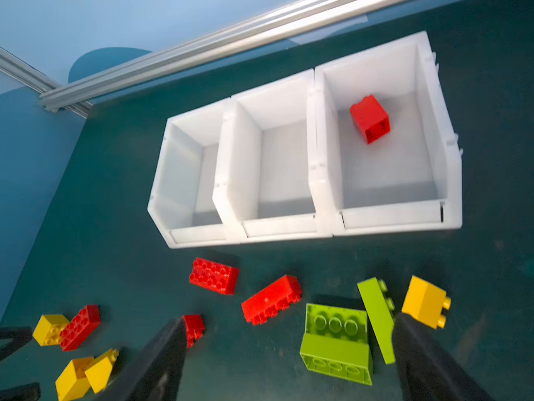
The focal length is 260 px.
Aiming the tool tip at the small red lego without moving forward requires ten centimetres to the right and two centimetres up.
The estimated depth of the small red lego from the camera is thirty-one centimetres.
